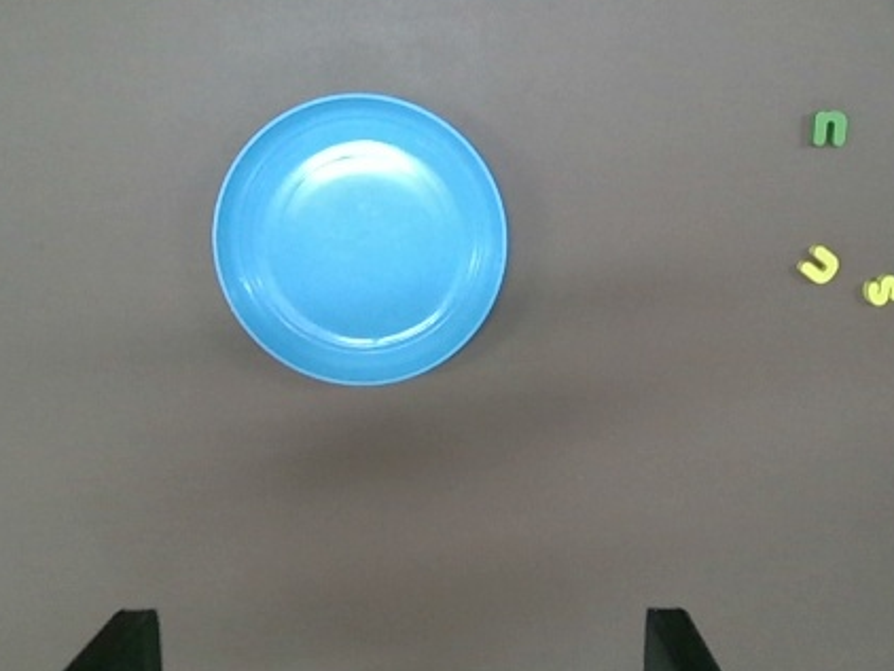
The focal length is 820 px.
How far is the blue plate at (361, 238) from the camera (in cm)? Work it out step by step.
Real size ≈ 19.8 cm
Edges: (212, 240), (507, 240)
Size in pixels = 507 - 212 = 295 px
Distance = focal length * real size / size in pixels = 820 * 19.8 / 295 = 55.0 cm
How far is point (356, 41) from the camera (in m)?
0.552
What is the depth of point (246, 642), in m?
0.635
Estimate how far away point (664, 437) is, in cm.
62.2
